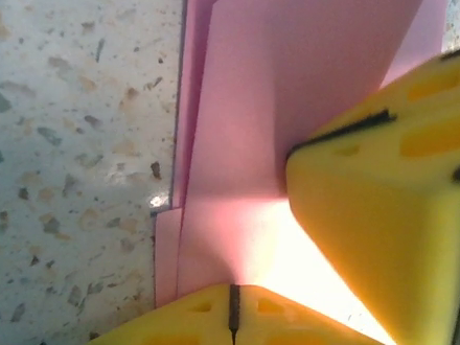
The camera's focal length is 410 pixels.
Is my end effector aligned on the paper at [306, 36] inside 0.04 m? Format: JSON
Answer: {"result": false}
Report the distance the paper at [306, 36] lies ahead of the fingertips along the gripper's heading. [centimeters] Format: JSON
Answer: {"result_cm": 2.5}
